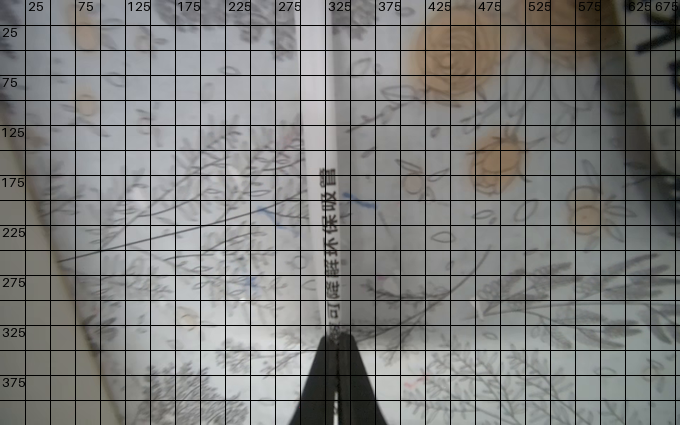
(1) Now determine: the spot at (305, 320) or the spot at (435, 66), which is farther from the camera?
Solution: Between the spot at (305, 320) and the spot at (435, 66), the more distant from the lens is the spot at (305, 320).
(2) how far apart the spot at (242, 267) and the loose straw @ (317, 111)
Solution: The distance from the spot at (242, 267) to the loose straw @ (317, 111) is 6.9 cm.
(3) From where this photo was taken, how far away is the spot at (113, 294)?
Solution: The camera is separated from the spot at (113, 294) by 11.3 cm.
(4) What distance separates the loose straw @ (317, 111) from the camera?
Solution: From the lens, the loose straw @ (317, 111) is about 8.8 cm away.
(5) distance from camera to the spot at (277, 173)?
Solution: The spot at (277, 173) sits 9.6 cm from the camera.
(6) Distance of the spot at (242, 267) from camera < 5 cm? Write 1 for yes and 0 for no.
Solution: 0
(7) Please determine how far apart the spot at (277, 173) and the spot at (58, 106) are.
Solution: As the crow flies, the spot at (277, 173) to the spot at (58, 106) is 9.7 cm.
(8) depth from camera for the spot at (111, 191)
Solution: Along the camera's viewing axis, the spot at (111, 191) is 10.4 cm out.
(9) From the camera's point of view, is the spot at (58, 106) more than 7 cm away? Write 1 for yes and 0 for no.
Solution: 1
